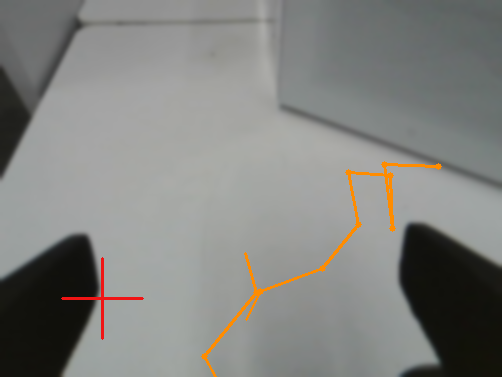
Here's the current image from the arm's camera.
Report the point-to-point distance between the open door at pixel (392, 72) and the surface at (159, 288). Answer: 32.5cm
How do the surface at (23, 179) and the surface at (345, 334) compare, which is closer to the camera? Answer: the surface at (345, 334)
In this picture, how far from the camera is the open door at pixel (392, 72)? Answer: 41.1cm
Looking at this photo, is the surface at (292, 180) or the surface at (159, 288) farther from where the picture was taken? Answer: the surface at (292, 180)
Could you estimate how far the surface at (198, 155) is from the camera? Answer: 49.2cm
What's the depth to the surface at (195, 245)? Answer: 40.7cm
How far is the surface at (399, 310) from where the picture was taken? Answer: 36.1cm
